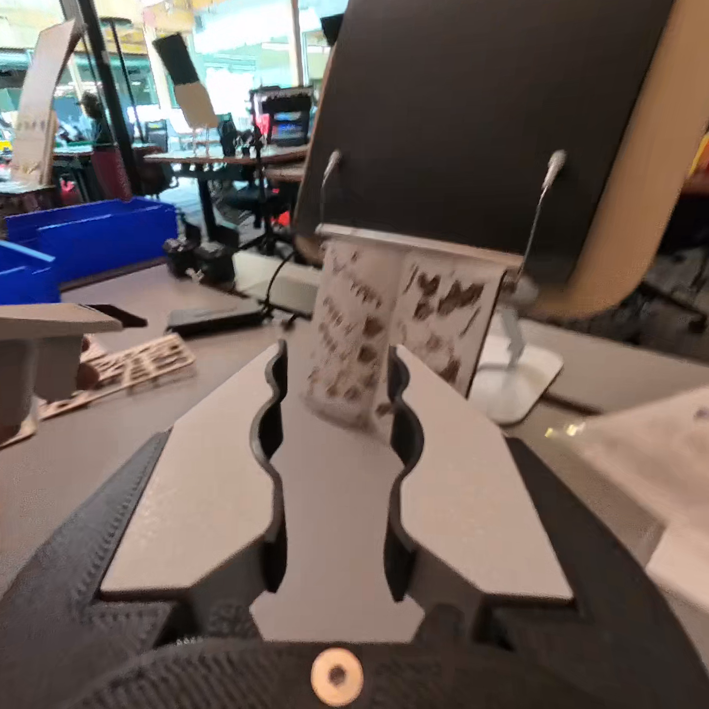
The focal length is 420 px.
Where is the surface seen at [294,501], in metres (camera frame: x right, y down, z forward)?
(-0.049, 0.118, 0.327)

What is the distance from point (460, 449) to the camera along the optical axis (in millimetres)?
88

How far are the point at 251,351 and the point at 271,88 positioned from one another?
2061mm

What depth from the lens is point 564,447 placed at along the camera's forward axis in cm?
37.5

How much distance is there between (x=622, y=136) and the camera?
0.300 meters

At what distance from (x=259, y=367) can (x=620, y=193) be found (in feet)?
0.969

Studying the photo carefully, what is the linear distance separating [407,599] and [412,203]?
0.315m

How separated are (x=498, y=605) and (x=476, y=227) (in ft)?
1.088

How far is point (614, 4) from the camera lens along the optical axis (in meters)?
0.309

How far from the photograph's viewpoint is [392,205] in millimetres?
400

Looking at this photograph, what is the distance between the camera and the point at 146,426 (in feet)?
1.359

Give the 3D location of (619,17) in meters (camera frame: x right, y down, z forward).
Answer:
(0.175, -0.221, 0.305)

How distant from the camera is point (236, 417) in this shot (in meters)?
0.096

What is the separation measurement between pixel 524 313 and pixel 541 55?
1714 millimetres

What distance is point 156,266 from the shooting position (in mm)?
893

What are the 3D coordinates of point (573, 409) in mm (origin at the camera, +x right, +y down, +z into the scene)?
(215, 56, 424)

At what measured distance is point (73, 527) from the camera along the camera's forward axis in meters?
0.068

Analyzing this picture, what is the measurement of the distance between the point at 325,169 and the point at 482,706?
469mm
